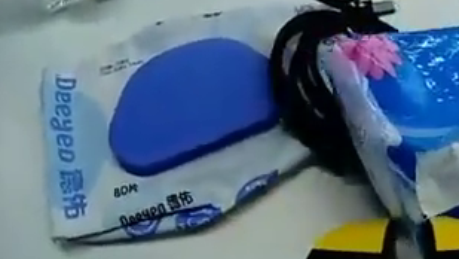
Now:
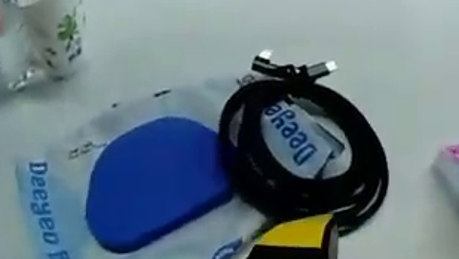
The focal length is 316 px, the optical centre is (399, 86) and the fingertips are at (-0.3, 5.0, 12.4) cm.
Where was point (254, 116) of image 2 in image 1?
[311, 45]
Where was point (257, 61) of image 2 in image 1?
out of view
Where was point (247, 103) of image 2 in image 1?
[304, 32]
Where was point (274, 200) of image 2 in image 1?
[319, 131]
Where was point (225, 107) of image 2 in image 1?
[279, 34]
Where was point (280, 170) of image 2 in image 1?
[331, 101]
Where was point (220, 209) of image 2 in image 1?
[258, 136]
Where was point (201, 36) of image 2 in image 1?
out of view
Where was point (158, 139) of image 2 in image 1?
[201, 59]
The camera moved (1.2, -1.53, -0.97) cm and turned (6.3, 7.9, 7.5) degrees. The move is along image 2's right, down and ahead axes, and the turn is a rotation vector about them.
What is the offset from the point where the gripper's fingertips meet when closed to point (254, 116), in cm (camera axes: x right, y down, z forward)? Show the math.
Same point in image 1: (311, 45)
Lens distortion: too large to triangulate
Estimated depth ≈ 18.0 cm
Right of the camera ≈ -8.9 cm
Down from the camera ≈ 1.8 cm
From the fingertips = (right, down, depth) - fingertips = (-8.9, 1.8, 18.0) - (-0.3, 5.0, 12.4) = (-8.6, -3.2, 5.6) cm
Between the fingers? no
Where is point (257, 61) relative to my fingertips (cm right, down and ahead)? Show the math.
Same point in image 1: out of view, so can't triangulate
Estimated depth ≈ 21.0 cm
Right of the camera ≈ -10.2 cm
Down from the camera ≈ -1.8 cm
From the fingertips = (right, down, depth) - fingertips = (-10.2, -1.8, 21.0) - (-0.3, 5.0, 12.4) = (-9.9, -6.8, 8.6) cm
Between the fingers? no
